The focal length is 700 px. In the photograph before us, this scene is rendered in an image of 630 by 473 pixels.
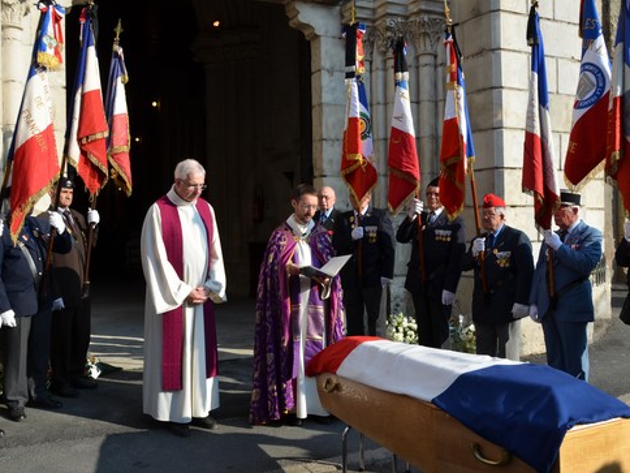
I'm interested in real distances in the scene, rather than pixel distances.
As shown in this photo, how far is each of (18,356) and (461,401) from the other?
427 cm

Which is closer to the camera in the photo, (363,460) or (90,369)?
(363,460)

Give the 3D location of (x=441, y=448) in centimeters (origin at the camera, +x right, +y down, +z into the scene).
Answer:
(60, 101, 331)

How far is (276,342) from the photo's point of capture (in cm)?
593

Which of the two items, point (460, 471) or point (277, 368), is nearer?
point (460, 471)

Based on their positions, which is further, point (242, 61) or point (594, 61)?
point (242, 61)

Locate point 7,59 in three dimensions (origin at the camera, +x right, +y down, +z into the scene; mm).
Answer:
(-3052, -1755, 6952)

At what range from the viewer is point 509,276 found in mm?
6226

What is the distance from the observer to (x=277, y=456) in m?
5.00

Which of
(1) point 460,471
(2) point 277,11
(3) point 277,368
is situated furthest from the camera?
(2) point 277,11

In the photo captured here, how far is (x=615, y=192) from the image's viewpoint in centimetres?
1542

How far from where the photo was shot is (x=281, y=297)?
5.93 meters

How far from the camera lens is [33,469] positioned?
15.5ft

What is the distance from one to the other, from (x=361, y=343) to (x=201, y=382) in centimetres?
184

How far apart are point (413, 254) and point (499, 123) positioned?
7.10ft

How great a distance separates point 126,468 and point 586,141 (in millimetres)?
4539

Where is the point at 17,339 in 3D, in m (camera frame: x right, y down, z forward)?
(-2.55, 0.88, 6.00)

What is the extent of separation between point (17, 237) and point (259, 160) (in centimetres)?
951

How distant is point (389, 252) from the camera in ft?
24.4

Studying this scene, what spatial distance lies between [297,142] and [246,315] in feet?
12.4

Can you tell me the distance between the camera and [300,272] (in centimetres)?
590

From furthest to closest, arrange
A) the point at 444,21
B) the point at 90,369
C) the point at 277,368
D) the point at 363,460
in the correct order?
1. the point at 444,21
2. the point at 90,369
3. the point at 277,368
4. the point at 363,460

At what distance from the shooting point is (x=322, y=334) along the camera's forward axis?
19.7 feet
